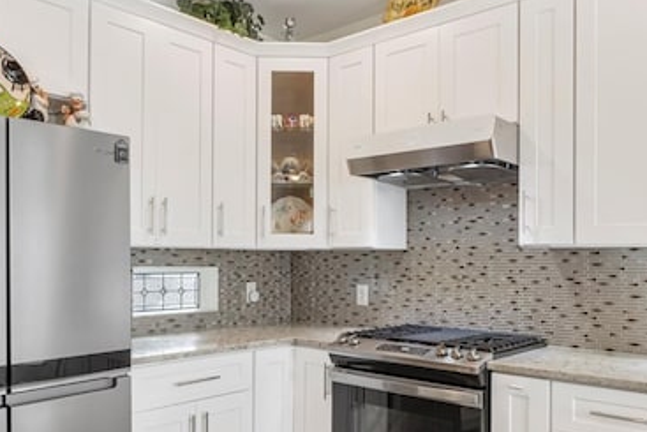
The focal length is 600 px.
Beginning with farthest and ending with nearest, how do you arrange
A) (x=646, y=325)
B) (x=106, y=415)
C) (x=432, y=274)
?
1. (x=432, y=274)
2. (x=646, y=325)
3. (x=106, y=415)

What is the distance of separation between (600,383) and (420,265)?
1.28 m

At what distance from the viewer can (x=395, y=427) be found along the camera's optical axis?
256 centimetres

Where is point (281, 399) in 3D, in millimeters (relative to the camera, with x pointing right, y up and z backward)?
(-212, -906, -2918)

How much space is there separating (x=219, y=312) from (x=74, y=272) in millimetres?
1439

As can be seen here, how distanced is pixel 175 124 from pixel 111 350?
3.82 ft

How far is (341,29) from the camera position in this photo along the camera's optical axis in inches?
148

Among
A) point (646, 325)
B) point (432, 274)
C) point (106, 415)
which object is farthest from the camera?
point (432, 274)

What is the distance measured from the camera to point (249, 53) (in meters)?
3.20

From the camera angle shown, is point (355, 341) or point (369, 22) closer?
point (355, 341)

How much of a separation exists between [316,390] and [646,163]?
1.71 metres

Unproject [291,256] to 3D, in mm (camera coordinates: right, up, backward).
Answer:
(-208, -261, -3818)

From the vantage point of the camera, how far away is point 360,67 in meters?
3.13

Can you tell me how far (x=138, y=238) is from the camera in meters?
2.61

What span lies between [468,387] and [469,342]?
22 centimetres

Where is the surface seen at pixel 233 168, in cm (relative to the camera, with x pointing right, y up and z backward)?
(-47, 24, -307)

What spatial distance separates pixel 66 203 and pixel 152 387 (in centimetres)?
84

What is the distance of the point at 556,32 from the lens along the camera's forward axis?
249 cm

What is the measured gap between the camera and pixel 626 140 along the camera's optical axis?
231cm

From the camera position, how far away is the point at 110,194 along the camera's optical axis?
211 centimetres

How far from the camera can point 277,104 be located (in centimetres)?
327

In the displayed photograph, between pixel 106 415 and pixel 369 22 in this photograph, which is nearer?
pixel 106 415

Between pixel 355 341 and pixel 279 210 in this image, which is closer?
pixel 355 341
